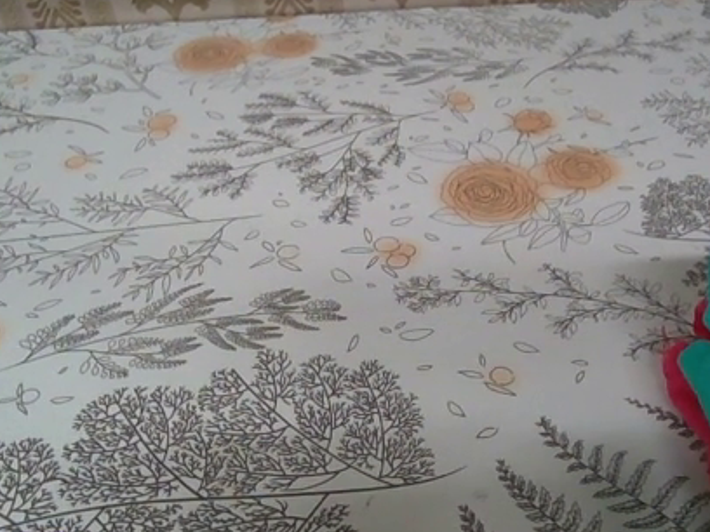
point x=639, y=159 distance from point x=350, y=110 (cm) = 13
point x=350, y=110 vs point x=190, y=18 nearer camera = point x=350, y=110
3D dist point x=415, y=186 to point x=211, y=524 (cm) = 16
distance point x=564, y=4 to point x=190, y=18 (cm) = 23
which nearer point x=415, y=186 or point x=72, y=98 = point x=415, y=186
